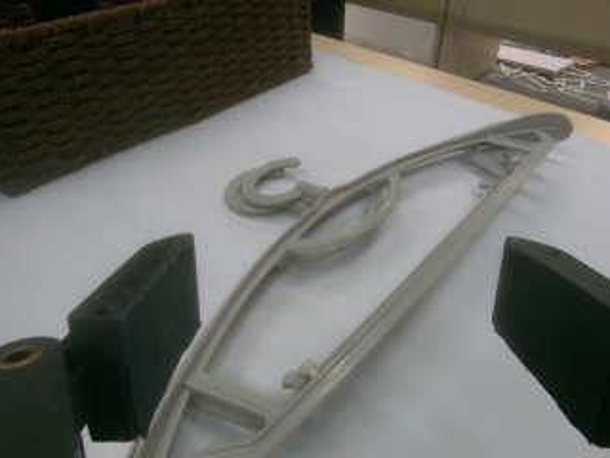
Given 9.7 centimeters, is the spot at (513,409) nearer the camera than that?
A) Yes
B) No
B
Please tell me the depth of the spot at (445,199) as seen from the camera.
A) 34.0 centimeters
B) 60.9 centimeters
A
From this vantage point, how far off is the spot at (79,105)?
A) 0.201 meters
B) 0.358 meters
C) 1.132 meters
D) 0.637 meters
B
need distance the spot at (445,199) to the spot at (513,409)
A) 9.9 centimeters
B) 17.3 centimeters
B
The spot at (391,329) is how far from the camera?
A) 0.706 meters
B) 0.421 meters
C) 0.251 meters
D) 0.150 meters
C
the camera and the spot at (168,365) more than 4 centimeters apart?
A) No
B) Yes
B
